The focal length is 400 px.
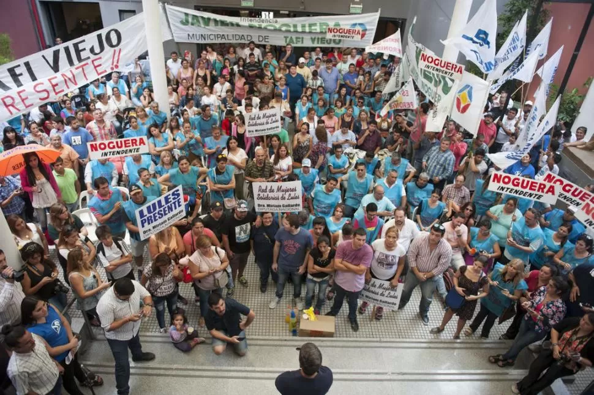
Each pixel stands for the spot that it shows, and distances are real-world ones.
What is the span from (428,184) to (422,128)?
1951 millimetres

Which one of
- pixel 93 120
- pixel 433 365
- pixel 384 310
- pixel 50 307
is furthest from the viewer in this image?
pixel 93 120

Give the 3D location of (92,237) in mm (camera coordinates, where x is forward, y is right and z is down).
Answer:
(6094, -3131, 608)

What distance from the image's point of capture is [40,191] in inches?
239

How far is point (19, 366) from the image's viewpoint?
11.3ft

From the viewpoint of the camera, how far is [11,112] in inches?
179

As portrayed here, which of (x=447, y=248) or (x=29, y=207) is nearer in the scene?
(x=447, y=248)

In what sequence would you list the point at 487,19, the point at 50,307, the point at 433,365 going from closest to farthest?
the point at 50,307 → the point at 433,365 → the point at 487,19

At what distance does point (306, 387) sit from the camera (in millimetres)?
3510

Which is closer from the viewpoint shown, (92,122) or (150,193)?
(150,193)

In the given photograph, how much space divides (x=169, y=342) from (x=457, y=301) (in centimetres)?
380

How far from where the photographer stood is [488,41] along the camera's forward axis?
726 cm

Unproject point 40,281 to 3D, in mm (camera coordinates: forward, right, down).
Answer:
(4461, -2867, 939)

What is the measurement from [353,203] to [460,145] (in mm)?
2697

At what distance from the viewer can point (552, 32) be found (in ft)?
48.1

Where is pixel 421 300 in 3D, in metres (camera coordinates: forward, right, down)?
(5.83, 1.82, 1.50)

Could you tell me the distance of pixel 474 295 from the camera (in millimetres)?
5078

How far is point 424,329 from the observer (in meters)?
5.78

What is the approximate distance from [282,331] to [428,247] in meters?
2.33

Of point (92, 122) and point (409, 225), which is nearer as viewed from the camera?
point (409, 225)

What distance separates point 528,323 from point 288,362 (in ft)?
9.80

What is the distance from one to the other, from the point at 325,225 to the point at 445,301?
1.95 m

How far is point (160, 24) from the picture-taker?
7.98 meters
